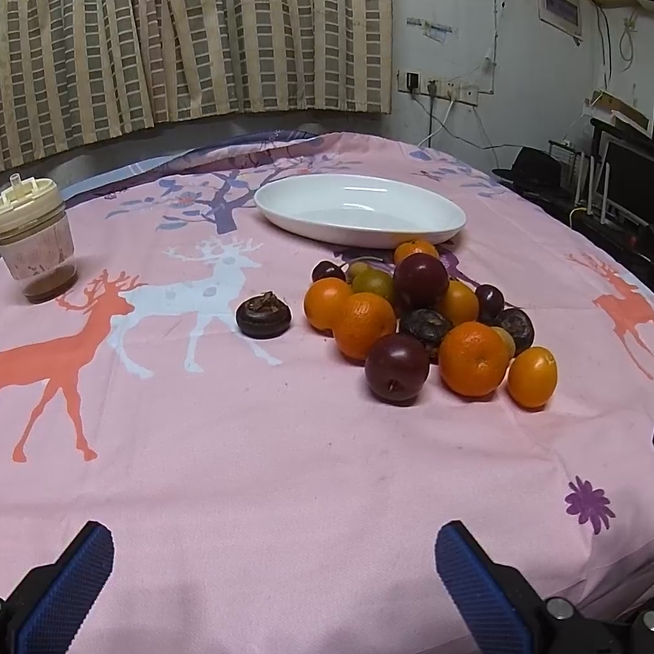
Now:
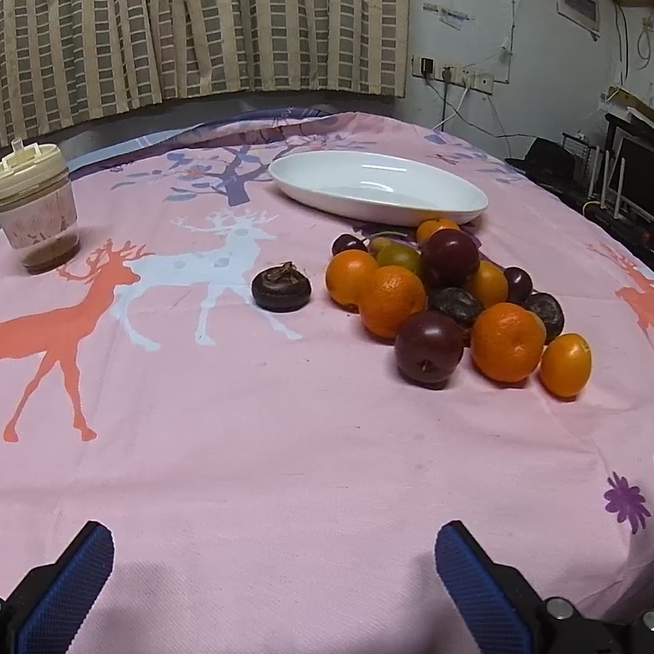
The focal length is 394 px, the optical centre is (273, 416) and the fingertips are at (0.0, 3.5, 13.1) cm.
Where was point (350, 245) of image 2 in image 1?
[327, 272]
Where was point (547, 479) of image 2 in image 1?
[505, 487]
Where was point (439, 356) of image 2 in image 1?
[405, 376]
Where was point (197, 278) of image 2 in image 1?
[186, 307]
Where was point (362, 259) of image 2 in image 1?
[337, 287]
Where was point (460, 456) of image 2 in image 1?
[421, 469]
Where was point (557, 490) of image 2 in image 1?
[516, 496]
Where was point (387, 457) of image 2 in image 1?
[355, 471]
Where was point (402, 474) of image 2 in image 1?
[366, 487]
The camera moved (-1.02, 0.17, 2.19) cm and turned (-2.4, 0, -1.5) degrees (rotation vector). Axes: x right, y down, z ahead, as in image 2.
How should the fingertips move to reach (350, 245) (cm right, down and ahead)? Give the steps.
Match in image 1: (327, 272)
Lens distortion: too large to triangulate
Depth ≈ 27.8 cm
Right of the camera ≈ 5.9 cm
Down from the camera ≈ -13.2 cm
From the fingertips = (right, down, depth) - fingertips = (5.9, -13.2, 27.8) - (0.0, 3.5, 13.1) = (5.9, -16.7, 14.7) cm
Between the fingers? no
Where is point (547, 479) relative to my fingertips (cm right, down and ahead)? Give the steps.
Match in image 1: (505, 487)
Lens distortion: too large to triangulate
Depth ≈ 14.4 cm
Right of the camera ≈ 12.3 cm
Down from the camera ≈ 2.8 cm
From the fingertips = (right, down, depth) - fingertips = (12.3, 2.8, 14.4) - (0.0, 3.5, 13.1) = (12.3, -0.7, 1.3) cm
Between the fingers? no
